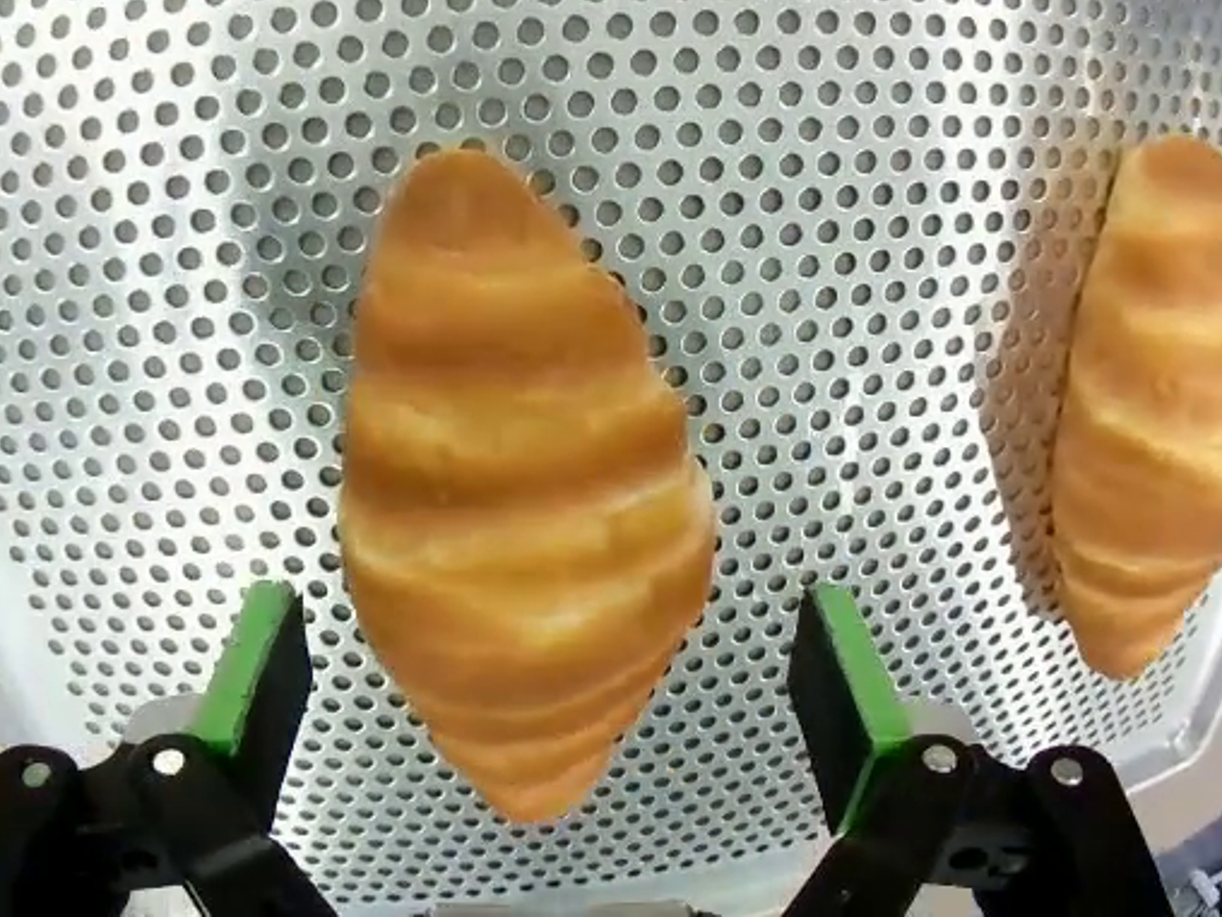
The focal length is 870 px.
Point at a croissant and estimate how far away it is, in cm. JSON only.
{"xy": [525, 497], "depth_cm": 13.2}
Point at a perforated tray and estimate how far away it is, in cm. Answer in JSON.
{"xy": [828, 44], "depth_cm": 15.4}
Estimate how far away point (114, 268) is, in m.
0.156
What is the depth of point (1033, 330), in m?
0.181
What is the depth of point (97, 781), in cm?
8.3
